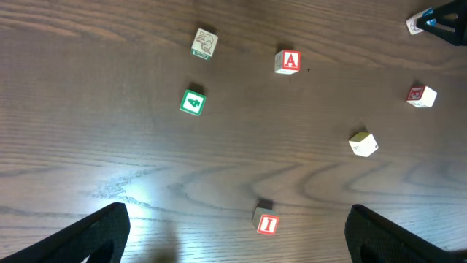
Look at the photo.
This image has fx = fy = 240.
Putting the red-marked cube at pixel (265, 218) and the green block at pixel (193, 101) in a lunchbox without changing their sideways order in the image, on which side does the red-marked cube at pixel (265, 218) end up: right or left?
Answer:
Right.
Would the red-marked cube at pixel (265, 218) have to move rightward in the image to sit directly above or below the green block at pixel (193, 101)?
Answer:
No.
